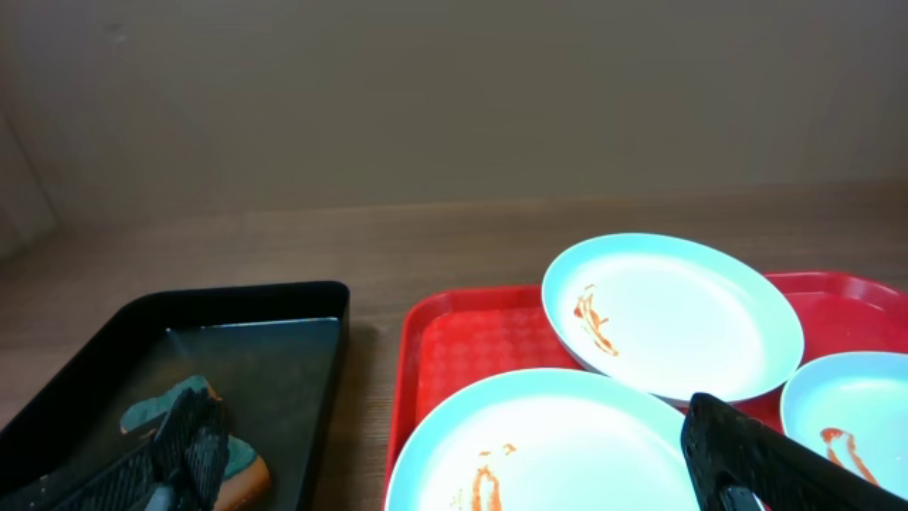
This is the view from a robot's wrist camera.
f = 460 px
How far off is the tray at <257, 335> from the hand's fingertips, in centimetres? 33.3 cm in a straight line.
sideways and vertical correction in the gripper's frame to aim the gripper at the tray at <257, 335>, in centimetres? It's 16.4 cm left and 15.5 cm down.
